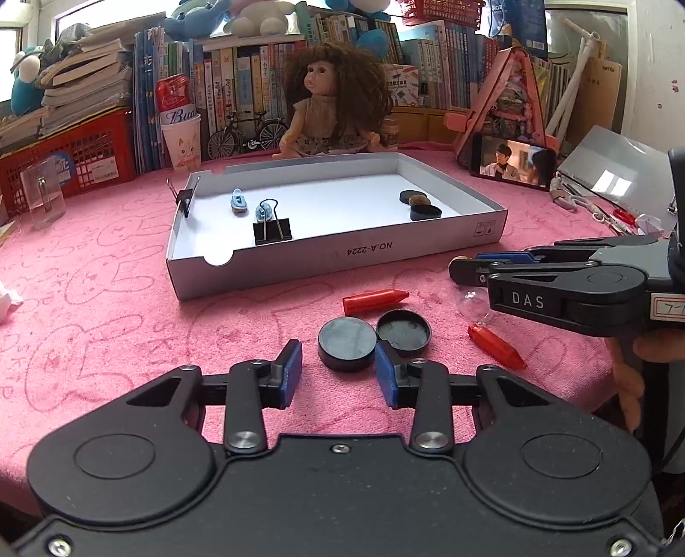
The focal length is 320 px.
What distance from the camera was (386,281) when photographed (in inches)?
9.31

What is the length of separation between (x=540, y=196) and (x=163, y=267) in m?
0.53

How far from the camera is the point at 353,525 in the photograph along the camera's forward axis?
1.51 inches

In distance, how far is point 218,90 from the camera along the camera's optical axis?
0.53m

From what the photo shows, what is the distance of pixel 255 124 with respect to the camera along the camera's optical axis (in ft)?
1.92

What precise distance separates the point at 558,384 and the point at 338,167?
377mm

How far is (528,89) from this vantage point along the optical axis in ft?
1.38

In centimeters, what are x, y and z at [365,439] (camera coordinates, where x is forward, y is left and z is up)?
(6.1, -0.5, -3.6)

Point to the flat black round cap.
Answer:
(347, 345)

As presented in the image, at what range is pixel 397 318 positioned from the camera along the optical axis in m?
0.20

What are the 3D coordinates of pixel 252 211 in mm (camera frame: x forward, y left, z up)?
(333, 95, 63)

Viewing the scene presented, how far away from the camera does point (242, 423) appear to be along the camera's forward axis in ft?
0.22

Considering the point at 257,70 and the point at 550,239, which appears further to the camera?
the point at 257,70

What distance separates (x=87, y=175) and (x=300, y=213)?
0.50 meters

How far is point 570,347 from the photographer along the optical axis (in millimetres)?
175

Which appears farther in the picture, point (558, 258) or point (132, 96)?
point (132, 96)

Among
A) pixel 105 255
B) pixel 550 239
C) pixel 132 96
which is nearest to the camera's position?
pixel 105 255

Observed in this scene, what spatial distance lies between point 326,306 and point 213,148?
0.51 metres
